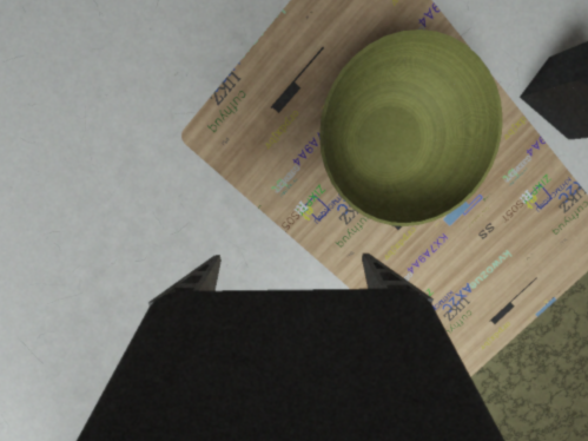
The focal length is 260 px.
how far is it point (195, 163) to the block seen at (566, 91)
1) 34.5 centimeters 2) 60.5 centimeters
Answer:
1)
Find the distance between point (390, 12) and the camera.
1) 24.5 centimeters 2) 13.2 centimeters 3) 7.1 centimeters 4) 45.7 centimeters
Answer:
1)
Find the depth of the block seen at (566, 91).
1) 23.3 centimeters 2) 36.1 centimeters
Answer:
1)
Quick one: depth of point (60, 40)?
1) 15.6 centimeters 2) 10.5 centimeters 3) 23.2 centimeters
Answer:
3)
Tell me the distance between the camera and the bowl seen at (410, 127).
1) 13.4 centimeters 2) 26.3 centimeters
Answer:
2)
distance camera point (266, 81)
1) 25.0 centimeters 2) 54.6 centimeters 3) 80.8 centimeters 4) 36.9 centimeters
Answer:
1)
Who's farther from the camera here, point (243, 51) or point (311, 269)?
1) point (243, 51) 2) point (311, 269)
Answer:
2)
